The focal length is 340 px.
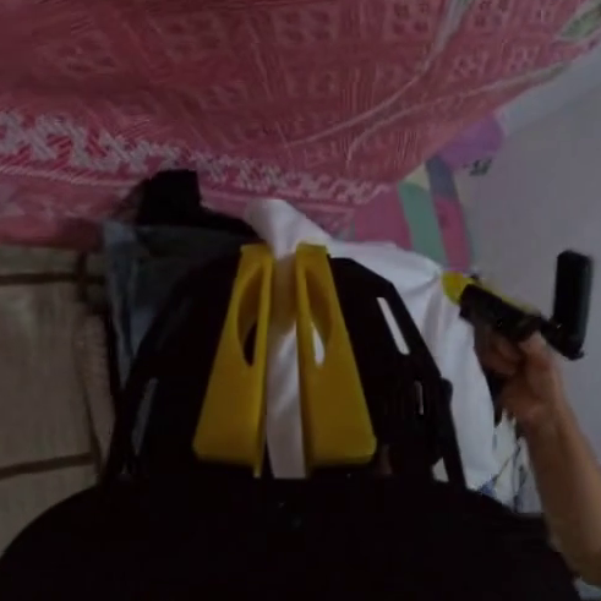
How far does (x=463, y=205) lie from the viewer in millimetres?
1823

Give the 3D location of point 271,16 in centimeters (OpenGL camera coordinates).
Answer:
(-1.0, 11.7, -11.1)

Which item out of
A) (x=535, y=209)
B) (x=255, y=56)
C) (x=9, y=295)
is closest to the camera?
(x=255, y=56)

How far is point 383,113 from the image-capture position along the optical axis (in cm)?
22.4

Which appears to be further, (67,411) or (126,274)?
(67,411)

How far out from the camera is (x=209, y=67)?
13.8 cm

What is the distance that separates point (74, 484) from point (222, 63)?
37.1cm

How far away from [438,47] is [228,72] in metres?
0.120

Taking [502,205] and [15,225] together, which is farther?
[502,205]

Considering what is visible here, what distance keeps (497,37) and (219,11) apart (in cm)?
16.7

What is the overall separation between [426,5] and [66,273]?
1.233 feet

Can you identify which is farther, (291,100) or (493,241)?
(493,241)

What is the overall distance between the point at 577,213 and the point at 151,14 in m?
1.999

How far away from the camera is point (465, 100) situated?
228 millimetres

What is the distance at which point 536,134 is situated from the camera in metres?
1.487

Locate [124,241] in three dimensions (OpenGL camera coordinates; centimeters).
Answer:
(-10.4, 3.2, -18.4)

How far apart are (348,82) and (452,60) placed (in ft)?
0.230

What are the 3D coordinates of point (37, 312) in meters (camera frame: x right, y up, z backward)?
(-0.257, -0.020, -0.278)

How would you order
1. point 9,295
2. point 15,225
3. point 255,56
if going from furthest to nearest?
point 9,295 > point 15,225 > point 255,56

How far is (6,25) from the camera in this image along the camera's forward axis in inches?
2.81

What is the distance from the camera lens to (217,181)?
9.83 inches

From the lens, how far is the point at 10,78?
0.099m

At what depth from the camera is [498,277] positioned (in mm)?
1718
